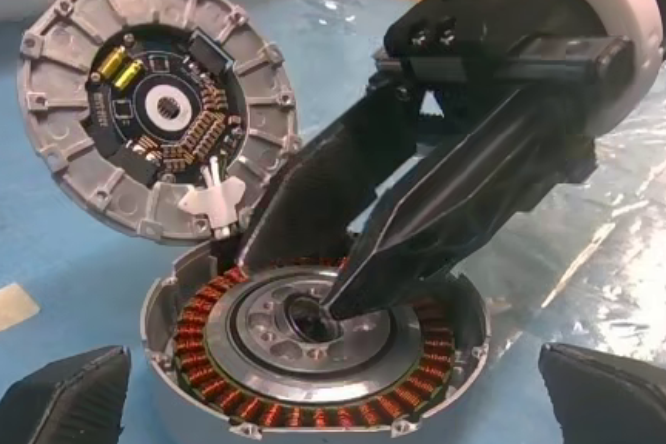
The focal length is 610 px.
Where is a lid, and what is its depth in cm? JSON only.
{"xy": [158, 99], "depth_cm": 18.6}
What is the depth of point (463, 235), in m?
0.15
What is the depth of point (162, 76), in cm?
18.5
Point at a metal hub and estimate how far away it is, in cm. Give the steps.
Location: (267, 338)
Endpoints: (205, 335), (421, 335)
Size in pixels = 421 - 205 = 216 px
Real size ≈ 5.8 cm
Distance = focal length * real size / size in pixels = 610 * 5.8 / 216 = 16.4 cm
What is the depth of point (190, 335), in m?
0.17
